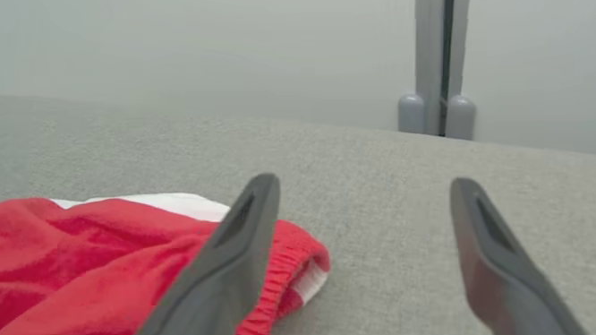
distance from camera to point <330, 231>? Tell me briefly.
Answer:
About 0.247 meters.
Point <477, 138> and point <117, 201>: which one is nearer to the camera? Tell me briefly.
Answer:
Point <117, 201>, it seems.
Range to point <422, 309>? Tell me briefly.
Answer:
Approximately 0.196 meters.
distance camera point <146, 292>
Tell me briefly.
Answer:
Roughly 0.173 meters from the viewpoint.
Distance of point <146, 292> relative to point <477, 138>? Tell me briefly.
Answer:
Around 0.528 meters.
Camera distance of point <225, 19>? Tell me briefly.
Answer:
Roughly 0.647 meters.
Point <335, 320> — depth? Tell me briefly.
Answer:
About 0.200 meters from the camera.
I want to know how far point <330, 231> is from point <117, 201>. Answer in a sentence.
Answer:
That's roughly 0.118 meters.
